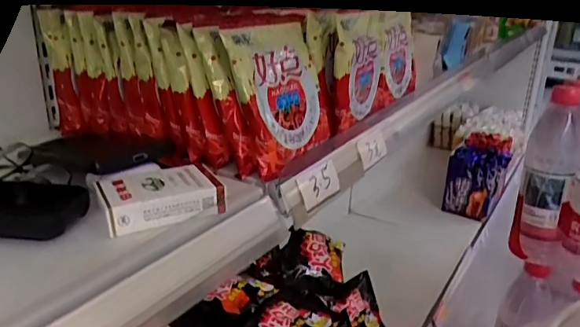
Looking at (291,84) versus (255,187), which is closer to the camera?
(255,187)

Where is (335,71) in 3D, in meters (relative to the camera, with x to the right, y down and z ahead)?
(0.049, -0.099, 0.540)

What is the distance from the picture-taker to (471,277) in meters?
1.183

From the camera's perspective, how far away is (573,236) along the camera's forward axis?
59.4 cm

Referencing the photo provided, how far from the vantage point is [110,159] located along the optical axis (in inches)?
20.99

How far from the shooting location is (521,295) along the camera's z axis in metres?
0.674

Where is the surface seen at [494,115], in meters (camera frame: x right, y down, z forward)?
(0.708, -0.164, 1.736)

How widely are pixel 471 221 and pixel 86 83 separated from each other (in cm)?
112.7

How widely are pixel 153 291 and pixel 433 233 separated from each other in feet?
3.503

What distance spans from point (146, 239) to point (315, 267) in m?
0.618

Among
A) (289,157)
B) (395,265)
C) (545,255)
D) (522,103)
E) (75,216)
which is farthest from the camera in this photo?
(522,103)

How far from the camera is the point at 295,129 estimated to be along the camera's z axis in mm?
487

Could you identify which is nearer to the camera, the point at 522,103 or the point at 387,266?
the point at 387,266

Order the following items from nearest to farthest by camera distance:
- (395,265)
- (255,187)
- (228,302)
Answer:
(255,187) → (228,302) → (395,265)

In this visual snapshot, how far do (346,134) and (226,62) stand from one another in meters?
0.167

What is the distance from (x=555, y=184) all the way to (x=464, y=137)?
949 mm

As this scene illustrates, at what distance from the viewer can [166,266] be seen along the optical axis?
333 millimetres

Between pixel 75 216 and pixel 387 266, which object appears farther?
pixel 387 266

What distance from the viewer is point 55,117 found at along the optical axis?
0.578m

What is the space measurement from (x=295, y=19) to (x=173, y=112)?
6.08 inches

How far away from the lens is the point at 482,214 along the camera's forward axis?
53.20 inches

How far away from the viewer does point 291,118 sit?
0.475m

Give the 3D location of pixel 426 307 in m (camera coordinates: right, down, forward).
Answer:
(0.428, 0.453, 1.579)
